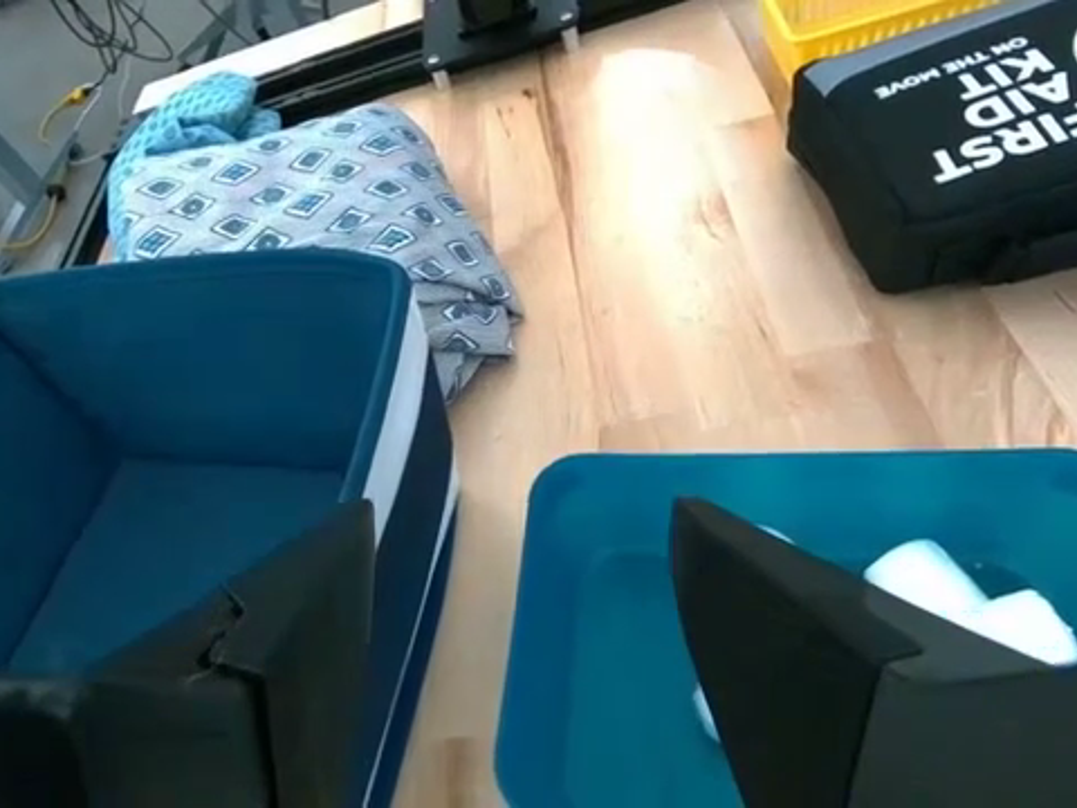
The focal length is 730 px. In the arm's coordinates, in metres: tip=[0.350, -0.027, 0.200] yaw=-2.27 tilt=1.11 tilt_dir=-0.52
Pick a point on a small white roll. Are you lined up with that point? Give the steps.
Small white roll: at (1019, 620)
Going straight down, the gripper lands: below the picture
Offset right in the picture ≈ 0.111 m
Offset up in the picture ≈ 0.037 m
Picture right, in the arm's axes = (cos(yaw), sin(yaw)) = (cos(-2.27), sin(-2.27)) = (-0.644, -0.765)
Picture up, in the arm's axes = (-sin(yaw), cos(yaw)) = (0.765, -0.644)
Move = offset right × picture right + offset up × picture up = 0.111 × (-0.644, -0.765) + 0.037 × (0.765, -0.644) = (-0.043, -0.109) m
New position = tip + move = (0.350, -0.027) + (-0.043, -0.109) = (0.307, -0.136) m
Distance to move = √((-0.043)² + (-0.109)²) = 0.117 m
Lined up (within 0.02 m)? 0.117 ≥ 0.02, so no
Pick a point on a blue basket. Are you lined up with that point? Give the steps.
Blue basket: at (1039, 515)
Going straight down, the gripper lands: below the picture
Offset right in the picture ≈ 0.134 m
Offset up in the picture ≈ 0.072 m
Picture right, in the arm's axes = (cos(yaw), sin(yaw)) = (cos(-2.27), sin(-2.27)) = (-0.644, -0.765)
Picture up, in the arm's axes = (-sin(yaw), cos(yaw)) = (0.765, -0.644)
Move = offset right × picture right + offset up × picture up = 0.134 × (-0.644, -0.765) + 0.072 × (0.765, -0.644) = (-0.031, -0.149) m
New position = tip + move = (0.350, -0.027) + (-0.031, -0.149) = (0.319, -0.176) m
Distance to move = √((-0.031)² + (-0.149)²) = 0.152 m
Lined up (within 0.02 m)? 0.152 ≥ 0.02, so no
